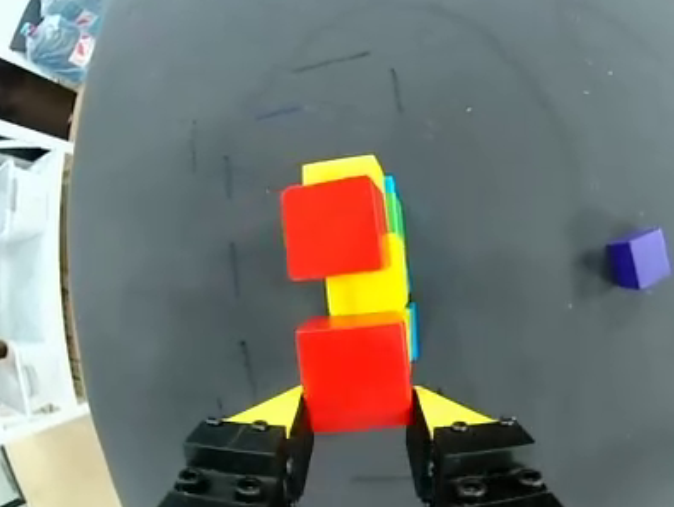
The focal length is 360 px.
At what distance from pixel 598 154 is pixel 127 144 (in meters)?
0.389

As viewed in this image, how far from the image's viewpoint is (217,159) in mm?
259

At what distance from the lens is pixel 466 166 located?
0.701ft

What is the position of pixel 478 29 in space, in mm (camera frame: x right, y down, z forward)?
(102, -166, 213)

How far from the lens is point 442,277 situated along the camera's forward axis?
21.5 centimetres

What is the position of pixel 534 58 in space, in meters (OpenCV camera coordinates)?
(0.140, -0.141, 0.202)

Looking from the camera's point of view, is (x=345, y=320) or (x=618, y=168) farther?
(x=618, y=168)

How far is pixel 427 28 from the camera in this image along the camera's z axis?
223mm

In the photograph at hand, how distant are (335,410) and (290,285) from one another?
0.146 metres

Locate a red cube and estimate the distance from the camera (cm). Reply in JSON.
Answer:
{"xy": [354, 372], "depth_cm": 9.9}

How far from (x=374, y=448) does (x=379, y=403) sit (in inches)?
6.04

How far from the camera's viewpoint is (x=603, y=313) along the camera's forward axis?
0.186 m

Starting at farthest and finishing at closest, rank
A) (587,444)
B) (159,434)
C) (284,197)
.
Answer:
(159,434)
(587,444)
(284,197)

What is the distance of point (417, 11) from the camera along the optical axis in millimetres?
225

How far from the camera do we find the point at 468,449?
64 millimetres

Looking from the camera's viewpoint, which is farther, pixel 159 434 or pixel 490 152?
pixel 159 434

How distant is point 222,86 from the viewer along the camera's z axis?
26.3 centimetres

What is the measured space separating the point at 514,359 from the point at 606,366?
2.81 inches
